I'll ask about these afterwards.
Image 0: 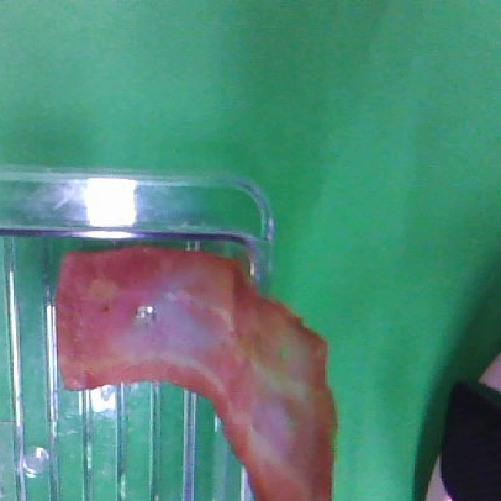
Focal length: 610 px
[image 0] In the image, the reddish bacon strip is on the left.
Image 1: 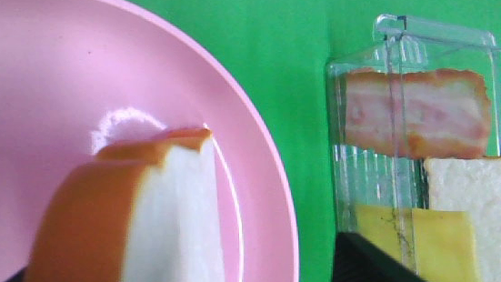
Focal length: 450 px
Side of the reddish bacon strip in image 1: right.
